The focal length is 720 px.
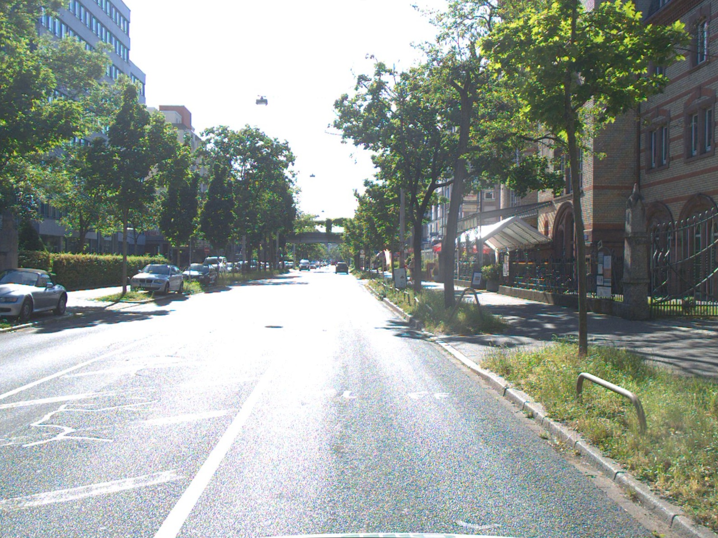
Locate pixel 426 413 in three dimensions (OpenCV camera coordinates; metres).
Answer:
(0.72, 1.46, 7.69)

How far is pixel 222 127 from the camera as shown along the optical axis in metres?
73.0

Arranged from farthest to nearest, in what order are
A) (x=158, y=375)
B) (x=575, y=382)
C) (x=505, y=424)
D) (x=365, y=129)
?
(x=365, y=129) > (x=158, y=375) > (x=575, y=382) > (x=505, y=424)

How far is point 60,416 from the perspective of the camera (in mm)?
7107

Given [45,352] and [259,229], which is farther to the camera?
[259,229]

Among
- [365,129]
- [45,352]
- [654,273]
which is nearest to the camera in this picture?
[45,352]

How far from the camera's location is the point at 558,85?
403 inches

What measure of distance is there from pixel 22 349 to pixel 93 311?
11235 mm

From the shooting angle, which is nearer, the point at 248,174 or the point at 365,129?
the point at 365,129

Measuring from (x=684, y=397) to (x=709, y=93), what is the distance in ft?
73.4

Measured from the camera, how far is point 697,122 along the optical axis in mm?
26701

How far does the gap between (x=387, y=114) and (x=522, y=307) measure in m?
10.5

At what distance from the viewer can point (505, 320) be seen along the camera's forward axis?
57.8 feet

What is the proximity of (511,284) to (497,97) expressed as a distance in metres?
12.1

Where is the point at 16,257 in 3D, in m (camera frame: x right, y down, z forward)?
(-13.71, -0.45, 29.06)

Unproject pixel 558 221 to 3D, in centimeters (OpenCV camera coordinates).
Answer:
(1013, -232, 3668)

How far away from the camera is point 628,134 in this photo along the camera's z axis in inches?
1240

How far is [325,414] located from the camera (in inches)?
293

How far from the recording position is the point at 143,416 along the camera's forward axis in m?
7.26

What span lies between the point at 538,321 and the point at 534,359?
8.06 meters

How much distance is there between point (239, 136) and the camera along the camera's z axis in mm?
72333

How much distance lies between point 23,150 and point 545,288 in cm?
1706

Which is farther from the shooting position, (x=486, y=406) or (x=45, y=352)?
(x=45, y=352)
